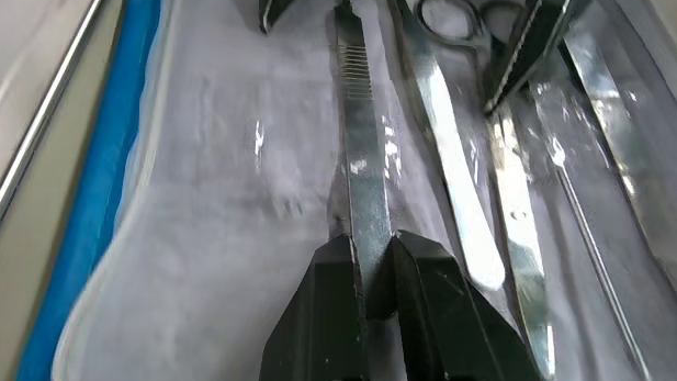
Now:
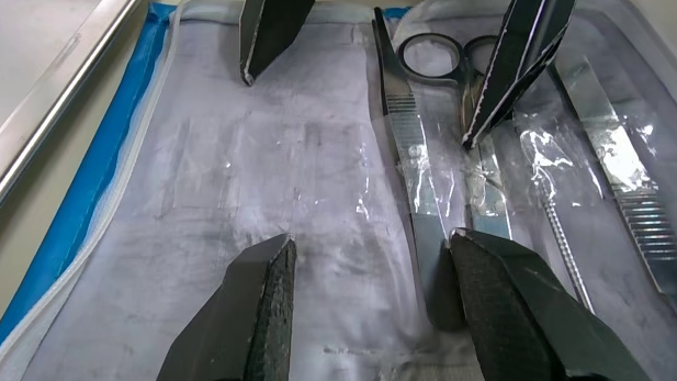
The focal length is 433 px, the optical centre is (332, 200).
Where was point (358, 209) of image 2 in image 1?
[389, 174]
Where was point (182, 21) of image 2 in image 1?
out of view
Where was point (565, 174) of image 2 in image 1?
[576, 145]
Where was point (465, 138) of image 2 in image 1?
[488, 109]
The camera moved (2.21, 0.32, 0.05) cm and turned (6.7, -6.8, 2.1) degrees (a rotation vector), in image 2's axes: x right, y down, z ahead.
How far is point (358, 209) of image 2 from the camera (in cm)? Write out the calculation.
Same point in image 1: (389, 174)
Lens distortion: small
Corrected for the turn = (389, 174) rotated by (-6.7, 6.8, -2.1) degrees = (442, 222)
Shift in x = 442 − 358 = 84 px
Pixels from centre = 442 − 332 = 110 px
Depth = (focal length × move right − pixels from centre × move ahead) / shift = (433 × 2.21 − 110 × 0.05) / 84 = (956.93 − 5.5) / 84 = 951.43 / 84 = 11.3 cm
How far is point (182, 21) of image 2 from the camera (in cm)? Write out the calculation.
Same point in image 1: out of view, so can't triangulate
Depth ≈ 16.0 cm
